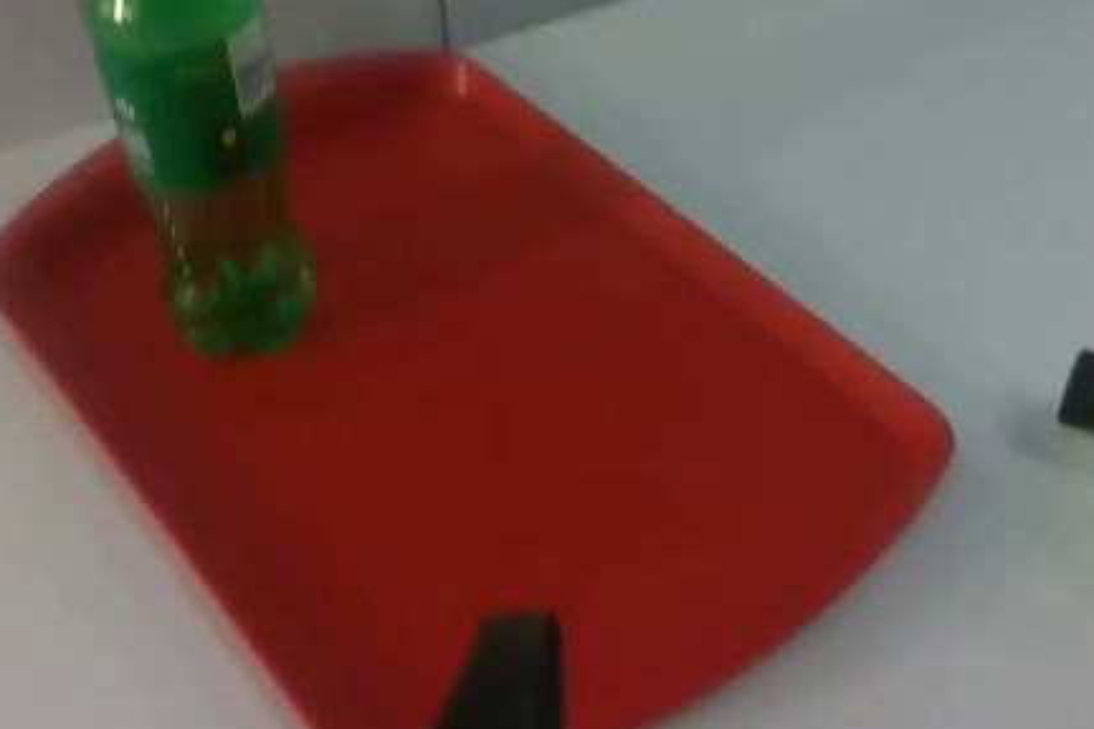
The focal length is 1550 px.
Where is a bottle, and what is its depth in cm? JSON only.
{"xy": [173, 13], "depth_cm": 52.2}
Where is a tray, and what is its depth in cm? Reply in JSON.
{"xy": [545, 401], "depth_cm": 61.3}
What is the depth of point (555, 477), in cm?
58.4
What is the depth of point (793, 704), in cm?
51.3
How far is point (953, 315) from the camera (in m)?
0.646
